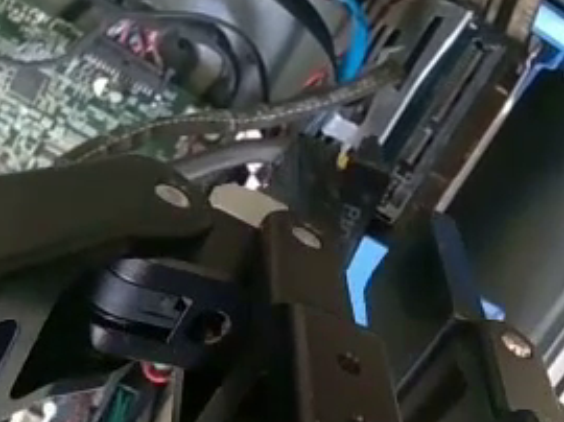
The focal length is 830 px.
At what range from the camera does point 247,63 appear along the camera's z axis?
34.8cm

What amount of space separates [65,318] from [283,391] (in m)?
0.03

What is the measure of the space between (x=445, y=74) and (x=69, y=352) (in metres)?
0.14

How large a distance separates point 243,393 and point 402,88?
148 millimetres

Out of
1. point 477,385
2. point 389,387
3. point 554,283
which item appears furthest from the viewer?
point 554,283

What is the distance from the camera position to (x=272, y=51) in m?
0.35

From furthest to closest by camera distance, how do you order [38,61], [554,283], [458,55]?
[38,61] > [554,283] > [458,55]

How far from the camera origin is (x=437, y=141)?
217mm

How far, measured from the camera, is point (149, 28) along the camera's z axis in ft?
1.09

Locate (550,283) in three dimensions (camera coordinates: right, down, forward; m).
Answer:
(0.081, 0.022, 0.243)

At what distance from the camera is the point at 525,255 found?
26.6cm

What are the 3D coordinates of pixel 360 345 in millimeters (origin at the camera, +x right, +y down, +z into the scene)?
(9, 16, 97)

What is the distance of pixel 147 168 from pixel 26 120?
24.7 cm

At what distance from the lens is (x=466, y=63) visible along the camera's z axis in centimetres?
21.2

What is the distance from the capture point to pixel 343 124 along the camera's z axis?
0.26 m

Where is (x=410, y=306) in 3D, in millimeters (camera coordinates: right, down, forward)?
(23, 17, 148)

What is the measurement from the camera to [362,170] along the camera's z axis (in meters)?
0.22

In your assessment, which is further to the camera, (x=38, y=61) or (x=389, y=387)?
(x=38, y=61)

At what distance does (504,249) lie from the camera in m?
0.28

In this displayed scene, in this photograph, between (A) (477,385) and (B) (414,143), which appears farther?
(B) (414,143)

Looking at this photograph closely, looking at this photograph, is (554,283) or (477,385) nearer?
(477,385)

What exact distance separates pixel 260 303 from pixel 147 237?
17 millimetres

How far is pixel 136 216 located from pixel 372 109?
0.16 m
